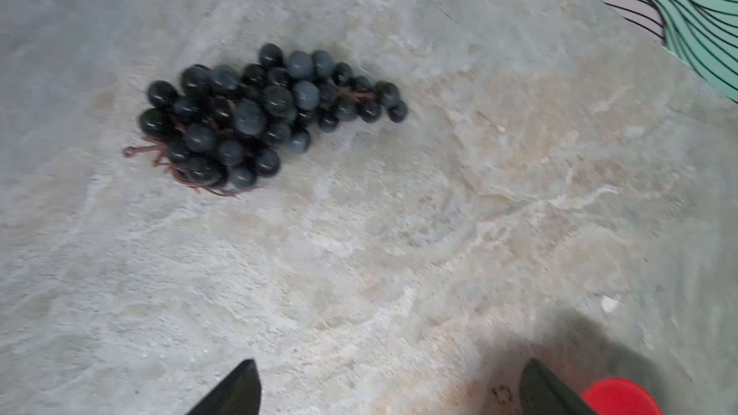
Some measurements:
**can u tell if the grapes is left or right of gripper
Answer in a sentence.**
In this image, the grapes sit on the gripper's left.

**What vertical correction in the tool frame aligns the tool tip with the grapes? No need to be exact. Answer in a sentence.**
To line the gripper up with the grapes in its own frame, it must move 4 cm up.

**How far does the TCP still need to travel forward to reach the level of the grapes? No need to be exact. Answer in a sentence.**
The forward offset of the grapes from the gripper's fingertips along the gripper's pointing direction is 12 cm.

